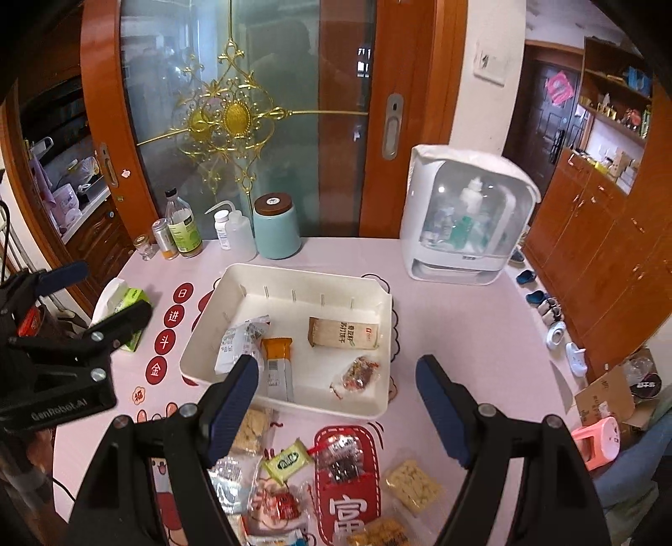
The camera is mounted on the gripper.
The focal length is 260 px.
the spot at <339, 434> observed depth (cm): 36
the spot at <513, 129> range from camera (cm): 209
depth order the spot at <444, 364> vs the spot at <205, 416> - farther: spot at <444, 364>
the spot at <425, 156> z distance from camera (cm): 40
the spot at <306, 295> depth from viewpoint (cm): 51
